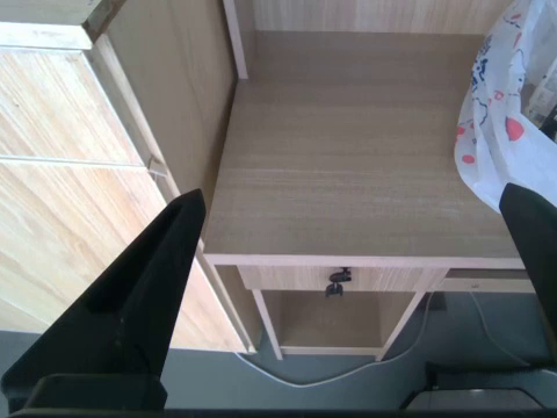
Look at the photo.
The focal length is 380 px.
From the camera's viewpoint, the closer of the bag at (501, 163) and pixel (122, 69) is pixel (122, 69).
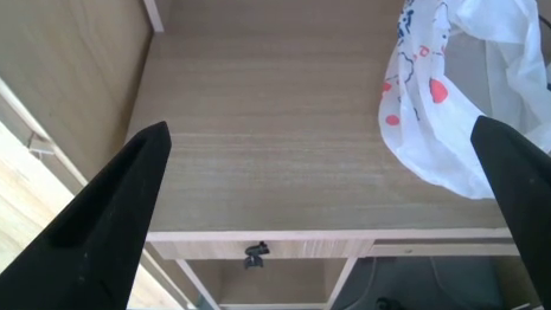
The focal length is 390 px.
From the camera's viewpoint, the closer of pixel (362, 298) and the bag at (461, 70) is the bag at (461, 70).
